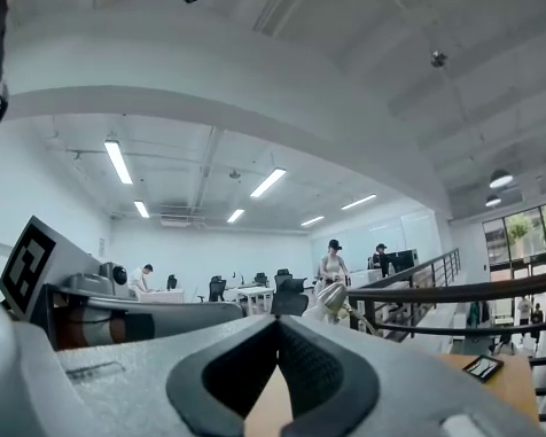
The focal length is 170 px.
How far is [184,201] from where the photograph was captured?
16.732 ft

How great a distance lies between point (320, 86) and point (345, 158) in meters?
0.817

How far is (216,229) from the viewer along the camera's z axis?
5.851 meters

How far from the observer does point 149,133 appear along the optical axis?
2360 mm

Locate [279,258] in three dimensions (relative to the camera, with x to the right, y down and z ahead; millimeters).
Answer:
(231, 1493, 6310)

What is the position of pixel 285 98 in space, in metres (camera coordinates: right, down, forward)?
(0.084, -0.909, 1.164)

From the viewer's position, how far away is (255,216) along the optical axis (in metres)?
6.432

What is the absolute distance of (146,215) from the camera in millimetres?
4171

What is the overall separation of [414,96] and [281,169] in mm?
2716

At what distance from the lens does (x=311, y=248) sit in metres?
6.835

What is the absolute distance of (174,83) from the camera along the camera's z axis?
773 mm

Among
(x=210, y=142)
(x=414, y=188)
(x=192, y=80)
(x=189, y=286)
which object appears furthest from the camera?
(x=189, y=286)

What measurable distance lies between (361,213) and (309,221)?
2.036m

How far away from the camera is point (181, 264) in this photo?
5182 millimetres

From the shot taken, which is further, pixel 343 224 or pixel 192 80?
pixel 343 224

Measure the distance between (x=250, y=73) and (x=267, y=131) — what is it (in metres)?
0.475

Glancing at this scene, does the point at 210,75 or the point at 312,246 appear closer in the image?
the point at 210,75

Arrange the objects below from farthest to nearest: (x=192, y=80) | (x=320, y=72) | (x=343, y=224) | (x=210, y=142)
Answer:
1. (x=343, y=224)
2. (x=210, y=142)
3. (x=320, y=72)
4. (x=192, y=80)

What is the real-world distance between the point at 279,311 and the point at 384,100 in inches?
140.09

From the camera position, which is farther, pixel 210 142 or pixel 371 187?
pixel 371 187

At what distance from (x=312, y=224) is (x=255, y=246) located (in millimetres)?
2530

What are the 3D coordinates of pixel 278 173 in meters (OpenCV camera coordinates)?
(0.086, -0.770, 2.930)

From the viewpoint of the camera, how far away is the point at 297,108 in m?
1.198
